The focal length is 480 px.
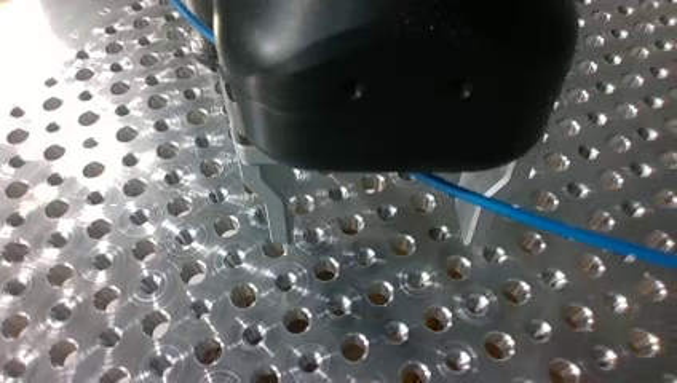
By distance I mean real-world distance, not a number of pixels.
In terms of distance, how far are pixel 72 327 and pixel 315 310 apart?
7.7 centimetres

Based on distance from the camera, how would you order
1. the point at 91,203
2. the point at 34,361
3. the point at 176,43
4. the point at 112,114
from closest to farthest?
the point at 34,361, the point at 91,203, the point at 112,114, the point at 176,43

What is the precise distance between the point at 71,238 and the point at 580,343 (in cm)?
17.4

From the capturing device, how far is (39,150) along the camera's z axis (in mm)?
195

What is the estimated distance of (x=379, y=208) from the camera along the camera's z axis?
0.179 metres

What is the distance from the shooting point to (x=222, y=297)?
16.1cm

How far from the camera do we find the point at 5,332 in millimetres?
154

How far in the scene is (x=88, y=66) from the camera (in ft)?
0.725

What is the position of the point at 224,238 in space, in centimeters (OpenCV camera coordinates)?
(-4.2, 1.1, 17.2)

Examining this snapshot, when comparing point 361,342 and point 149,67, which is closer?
point 361,342

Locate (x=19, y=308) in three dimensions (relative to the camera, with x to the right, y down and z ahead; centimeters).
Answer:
(-10.6, 3.3, 15.9)

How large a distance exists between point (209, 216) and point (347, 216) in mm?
50

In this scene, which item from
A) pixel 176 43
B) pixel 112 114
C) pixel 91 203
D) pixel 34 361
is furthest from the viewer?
pixel 176 43

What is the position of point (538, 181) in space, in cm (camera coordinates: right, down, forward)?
(7.4, -1.0, 18.5)

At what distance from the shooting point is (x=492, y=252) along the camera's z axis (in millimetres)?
170

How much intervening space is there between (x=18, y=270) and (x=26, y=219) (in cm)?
2.1

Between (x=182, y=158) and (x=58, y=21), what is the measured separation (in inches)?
4.53

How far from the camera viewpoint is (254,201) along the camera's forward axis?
0.593 ft

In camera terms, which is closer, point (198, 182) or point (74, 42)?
point (198, 182)

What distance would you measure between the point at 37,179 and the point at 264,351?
114 millimetres

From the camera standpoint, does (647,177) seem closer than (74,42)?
Yes

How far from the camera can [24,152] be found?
0.637 ft

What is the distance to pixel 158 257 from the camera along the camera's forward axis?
169 mm
